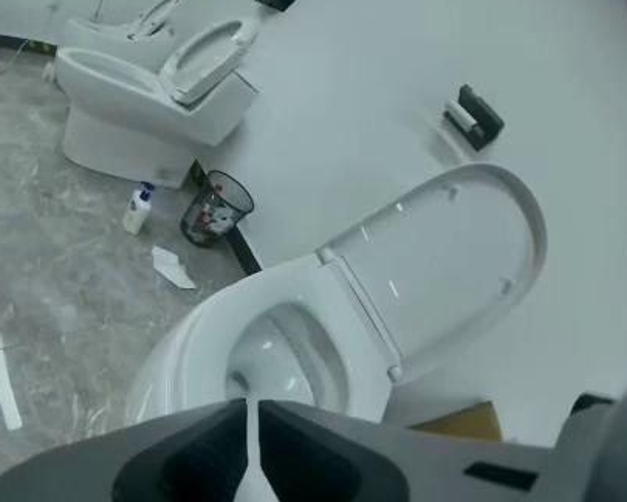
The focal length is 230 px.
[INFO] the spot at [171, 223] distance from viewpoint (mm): 892
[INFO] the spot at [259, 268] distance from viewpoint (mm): 1078
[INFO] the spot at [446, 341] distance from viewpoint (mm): 562
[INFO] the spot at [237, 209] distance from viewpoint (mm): 944
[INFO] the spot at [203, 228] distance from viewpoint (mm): 918
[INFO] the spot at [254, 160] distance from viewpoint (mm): 1079
